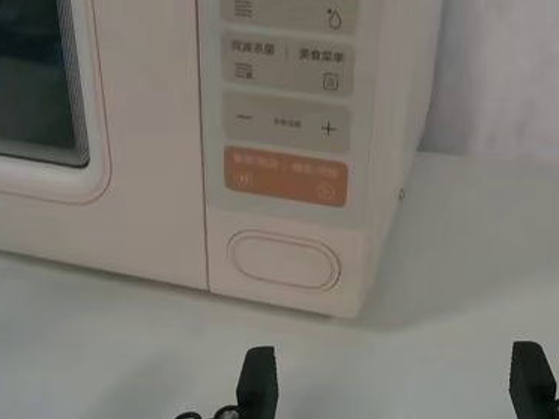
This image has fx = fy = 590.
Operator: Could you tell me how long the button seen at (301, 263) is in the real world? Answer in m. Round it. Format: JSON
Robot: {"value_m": 0.06}
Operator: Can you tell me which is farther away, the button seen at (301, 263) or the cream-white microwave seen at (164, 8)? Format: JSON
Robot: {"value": "button"}
